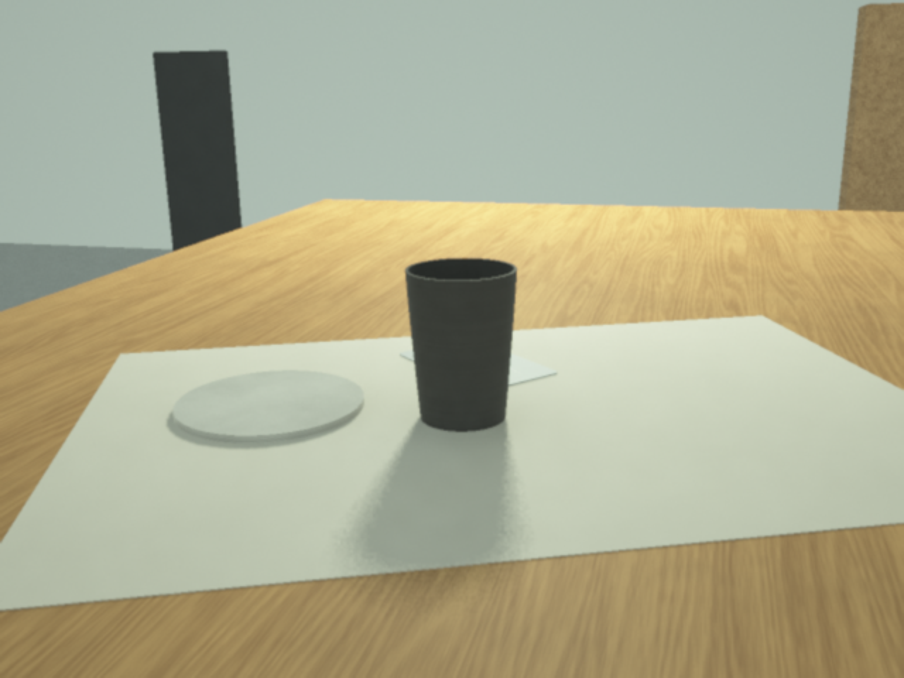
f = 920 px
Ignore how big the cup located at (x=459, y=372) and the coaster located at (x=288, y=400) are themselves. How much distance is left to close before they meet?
3.0 cm
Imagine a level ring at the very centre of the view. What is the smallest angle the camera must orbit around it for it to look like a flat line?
16 deg
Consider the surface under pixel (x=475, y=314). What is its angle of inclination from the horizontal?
86 deg
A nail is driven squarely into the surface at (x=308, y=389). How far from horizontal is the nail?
90 deg
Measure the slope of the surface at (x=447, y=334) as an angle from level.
86 deg
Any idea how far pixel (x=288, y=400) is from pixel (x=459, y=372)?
9.9 cm
